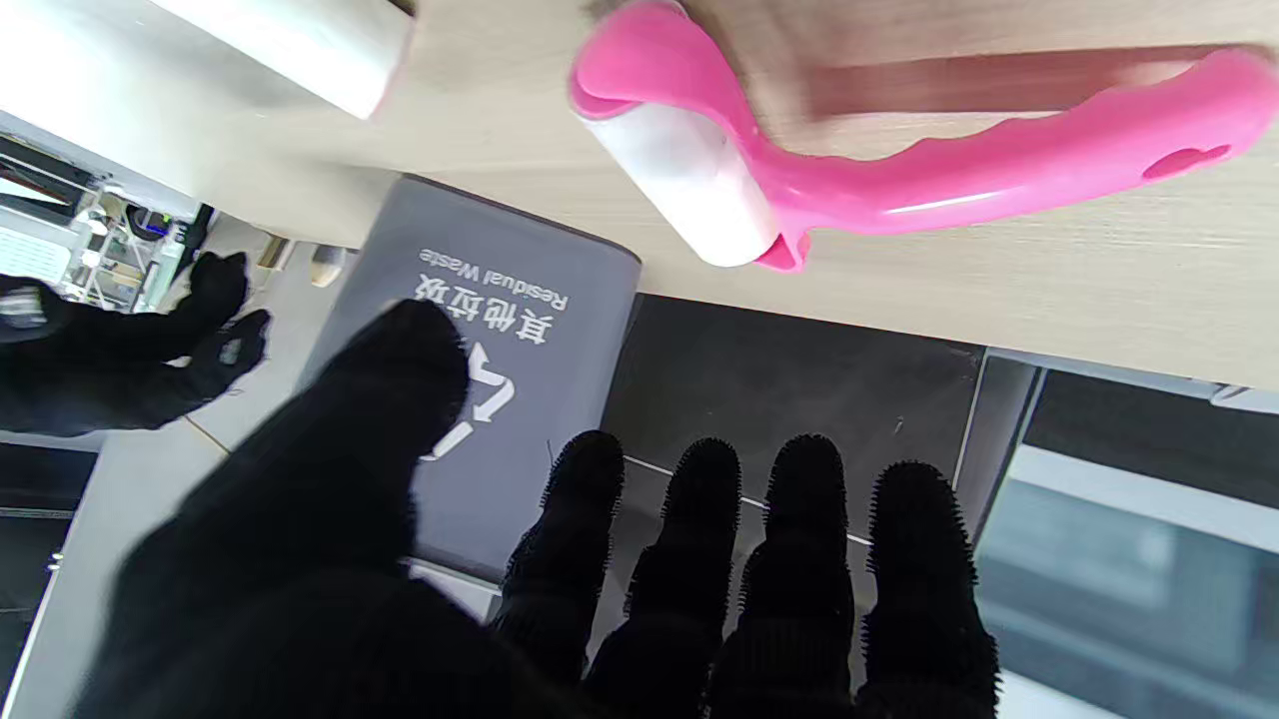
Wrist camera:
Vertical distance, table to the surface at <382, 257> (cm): 6.4
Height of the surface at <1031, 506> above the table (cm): 8.1
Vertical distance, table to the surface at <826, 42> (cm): 0.0
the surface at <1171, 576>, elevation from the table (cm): 10.0
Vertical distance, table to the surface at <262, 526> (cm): 15.2
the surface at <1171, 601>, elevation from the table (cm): 11.5
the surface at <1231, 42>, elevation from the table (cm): 0.0
